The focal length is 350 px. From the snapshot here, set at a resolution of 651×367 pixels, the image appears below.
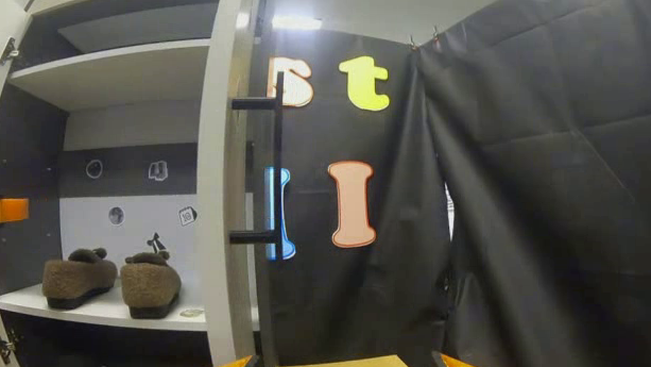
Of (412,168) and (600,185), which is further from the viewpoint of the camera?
(412,168)

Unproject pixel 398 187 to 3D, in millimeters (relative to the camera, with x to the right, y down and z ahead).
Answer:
(260, 15, 1186)

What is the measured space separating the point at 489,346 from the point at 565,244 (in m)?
0.446

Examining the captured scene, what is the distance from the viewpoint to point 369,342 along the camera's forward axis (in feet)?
3.549

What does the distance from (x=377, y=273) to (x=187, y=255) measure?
0.685 meters

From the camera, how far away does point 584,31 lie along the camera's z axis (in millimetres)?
602

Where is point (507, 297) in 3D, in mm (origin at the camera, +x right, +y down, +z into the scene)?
(501, 346, 789)

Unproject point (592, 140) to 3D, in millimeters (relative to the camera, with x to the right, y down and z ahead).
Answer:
(605, -132, 598)

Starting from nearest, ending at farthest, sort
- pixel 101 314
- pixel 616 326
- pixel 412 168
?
pixel 101 314 → pixel 616 326 → pixel 412 168

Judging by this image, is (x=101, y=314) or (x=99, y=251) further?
(x=99, y=251)

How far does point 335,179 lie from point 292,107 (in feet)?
1.029

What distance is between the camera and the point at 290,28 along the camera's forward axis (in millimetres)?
1233

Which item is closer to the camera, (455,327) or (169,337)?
(169,337)

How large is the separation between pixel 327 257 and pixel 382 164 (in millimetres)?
418

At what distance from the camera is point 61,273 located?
40.5cm

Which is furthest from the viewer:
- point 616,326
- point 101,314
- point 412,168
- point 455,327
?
point 412,168

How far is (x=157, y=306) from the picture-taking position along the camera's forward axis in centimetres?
41.8

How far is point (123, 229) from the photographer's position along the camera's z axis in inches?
27.16

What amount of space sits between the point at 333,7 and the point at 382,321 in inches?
57.90

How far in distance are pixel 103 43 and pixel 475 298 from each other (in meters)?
1.367

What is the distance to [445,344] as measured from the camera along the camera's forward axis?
102.0 centimetres

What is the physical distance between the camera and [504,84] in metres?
0.878

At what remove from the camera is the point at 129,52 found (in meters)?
0.482
